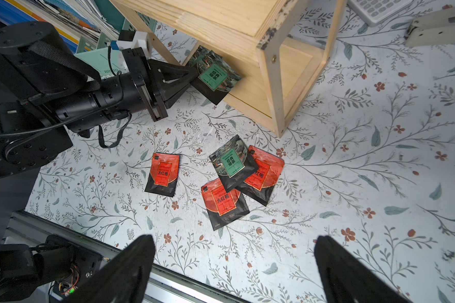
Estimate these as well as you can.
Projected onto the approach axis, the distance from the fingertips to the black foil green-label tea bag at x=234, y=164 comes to 24.0 centimeters.
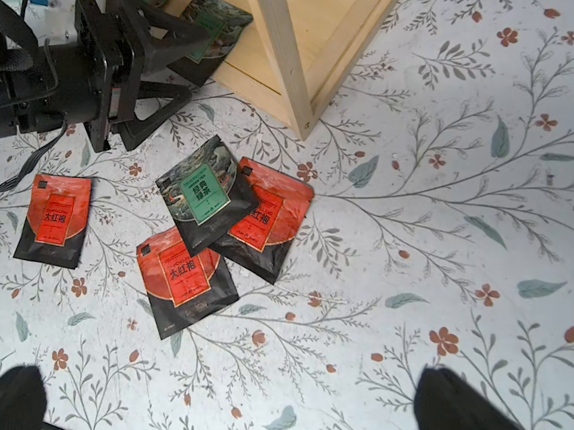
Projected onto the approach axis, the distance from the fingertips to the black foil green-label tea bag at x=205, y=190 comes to 27.5 centimeters.
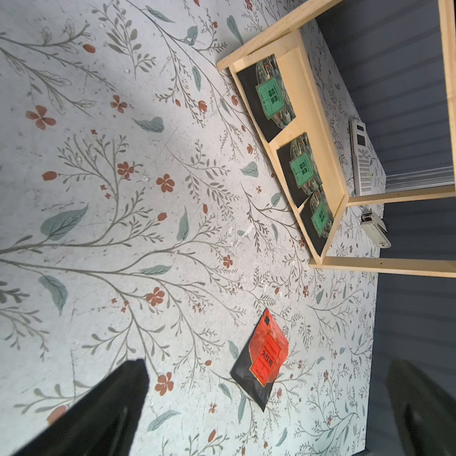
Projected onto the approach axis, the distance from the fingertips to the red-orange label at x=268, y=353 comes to 16.6 centimeters.
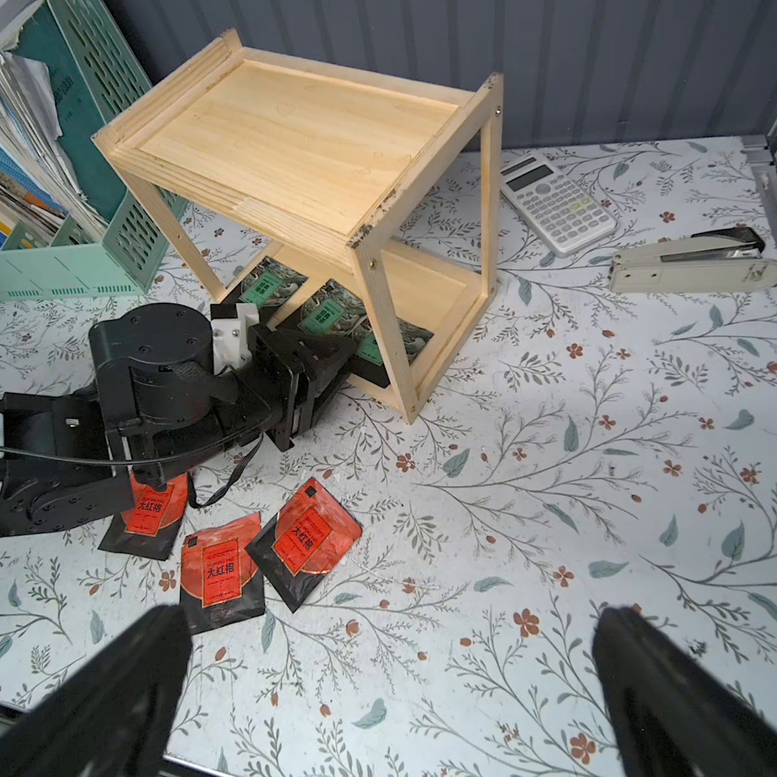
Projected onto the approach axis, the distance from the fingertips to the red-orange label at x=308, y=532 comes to 24.4 centimeters.
